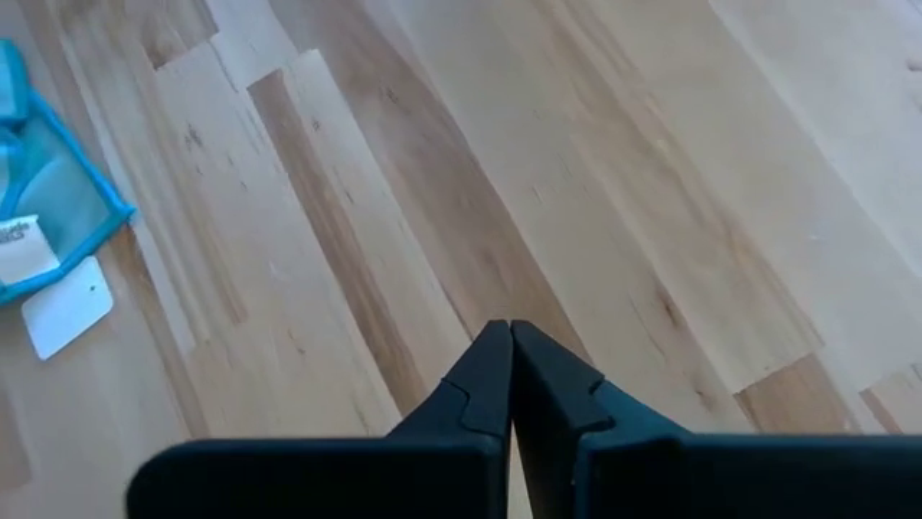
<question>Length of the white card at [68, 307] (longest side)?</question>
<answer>0.050 m.</answer>
